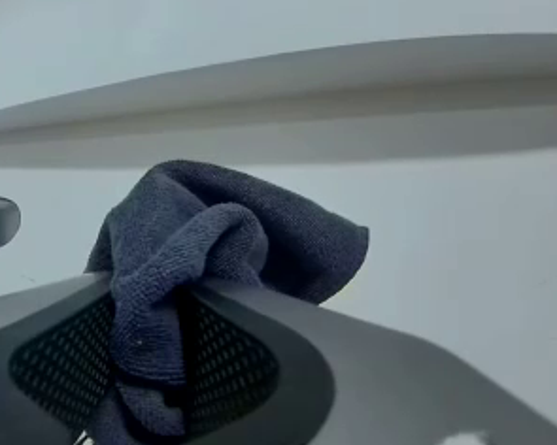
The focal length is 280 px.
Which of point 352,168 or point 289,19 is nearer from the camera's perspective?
point 289,19

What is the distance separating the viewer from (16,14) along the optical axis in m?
0.62

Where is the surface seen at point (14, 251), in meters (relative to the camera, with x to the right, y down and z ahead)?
(-0.781, 0.149, 0.646)

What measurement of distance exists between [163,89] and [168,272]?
1.904 feet

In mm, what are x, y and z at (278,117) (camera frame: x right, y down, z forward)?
(9, -229, 628)

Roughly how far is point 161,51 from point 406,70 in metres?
0.51

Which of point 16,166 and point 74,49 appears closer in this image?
point 74,49

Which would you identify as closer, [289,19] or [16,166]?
[289,19]

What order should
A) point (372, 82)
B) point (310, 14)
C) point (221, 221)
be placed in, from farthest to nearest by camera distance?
1. point (372, 82)
2. point (310, 14)
3. point (221, 221)

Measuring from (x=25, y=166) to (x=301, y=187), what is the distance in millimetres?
875

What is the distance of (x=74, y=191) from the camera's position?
0.65m

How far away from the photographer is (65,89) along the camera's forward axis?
0.51 m

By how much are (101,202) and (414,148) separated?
2.417 ft

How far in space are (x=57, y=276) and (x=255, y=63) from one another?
0.73 m

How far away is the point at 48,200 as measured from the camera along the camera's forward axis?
658 mm

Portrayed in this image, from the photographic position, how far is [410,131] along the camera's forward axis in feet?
1.97

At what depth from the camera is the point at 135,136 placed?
0.66 m

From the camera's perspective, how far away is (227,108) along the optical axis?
0.64 meters

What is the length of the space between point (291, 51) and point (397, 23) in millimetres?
198

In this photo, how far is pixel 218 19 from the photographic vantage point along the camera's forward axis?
48.6cm

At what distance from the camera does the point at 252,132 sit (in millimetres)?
630

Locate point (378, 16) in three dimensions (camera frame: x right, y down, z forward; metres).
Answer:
(0.209, -0.344, 0.452)

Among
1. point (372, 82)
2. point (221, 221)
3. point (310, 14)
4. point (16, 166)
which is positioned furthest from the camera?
point (16, 166)
